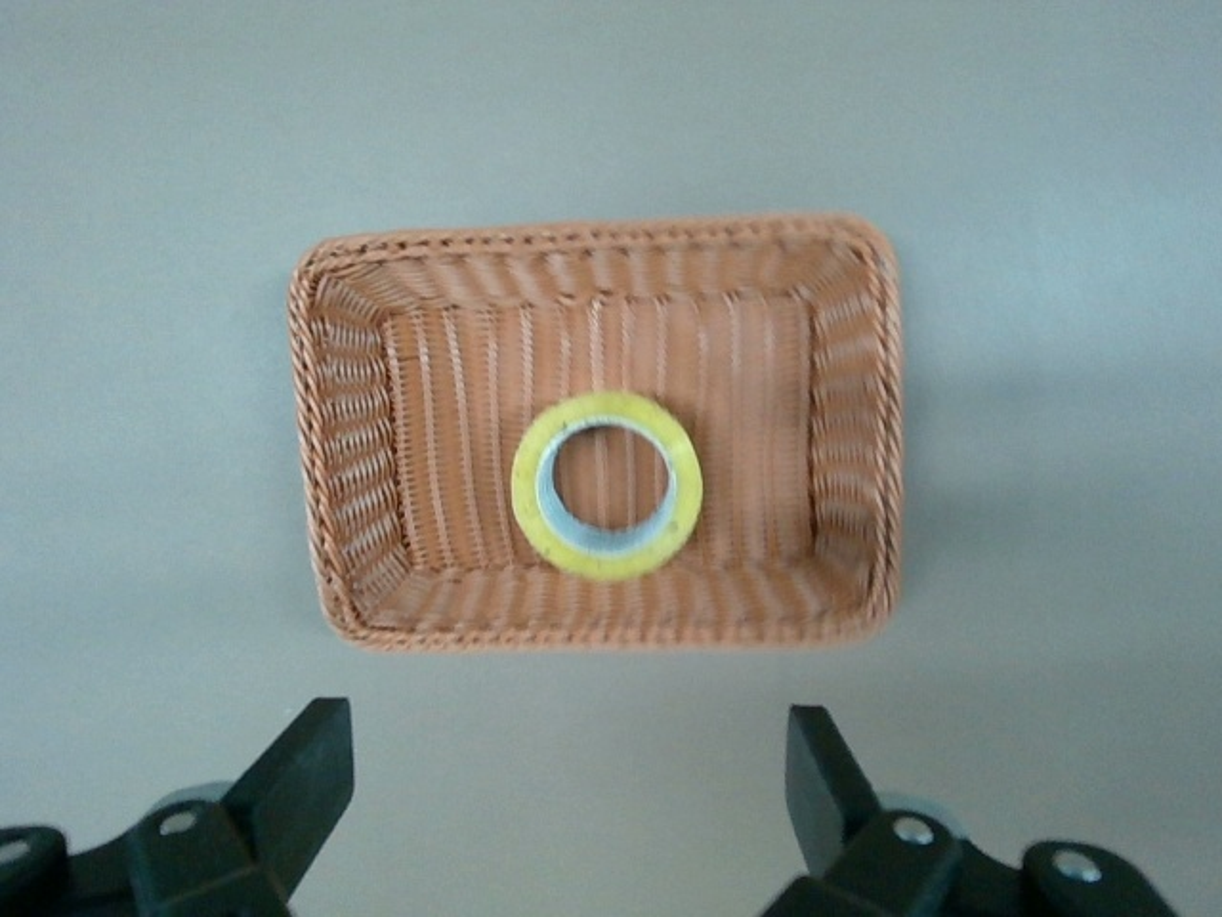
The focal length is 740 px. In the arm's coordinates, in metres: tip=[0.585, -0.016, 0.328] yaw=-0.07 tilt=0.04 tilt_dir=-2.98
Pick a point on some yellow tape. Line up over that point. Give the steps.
Yellow tape: pixel (592, 553)
Spot straight below the gripper: (623, 512)
Error right in the image ≈ -0.017 m
Error up in the image ≈ -0.016 m
Image right, in the arm's axes = (cos(yaw), sin(yaw)) = (cos(-0.07), sin(-0.07)) = (0.998, -0.070)
Image up, in the arm's axes = (-sin(yaw), cos(yaw)) = (0.070, 0.998)
Move = error right * image right + error up * image up = -0.017 * (0.998, -0.070) + (-0.016) * (0.070, 0.998) = (-0.018, -0.015) m
Goal = tip + move = (0.585, -0.016) + (-0.018, -0.015) = (0.567, -0.031) m
Distance to move = sqrt((-0.018)^2 + (-0.015)^2) = 0.023 m
Lined up before moving (within 0.02 m)? 0.023 >= 0.02, so no
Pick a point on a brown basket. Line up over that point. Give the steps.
Brown basket: pixel (757, 323)
Spot straight below the gripper: (623, 512)
Error right in the image ≈ 0.087 m
Error up in the image ≈ 0.120 m
Image right, in the arm's axes = (cos(yaw), sin(yaw)) = (cos(-0.07), sin(-0.07)) = (0.998, -0.070)
Image up, in the arm's axes = (-sin(yaw), cos(yaw)) = (0.070, 0.998)
Move = error right * image right + error up * image up = 0.087 * (0.998, -0.070) + 0.120 * (0.070, 0.998) = (0.095, 0.114) m
Goal = tip + move = (0.585, -0.016) + (0.095, 0.114) = (0.680, 0.098) m
Distance to move = sqrt(0.095^2 + 0.114^2) = 0.148 m
Lined up before moving (within 0.02 m)? 0.148 >= 0.02, so no
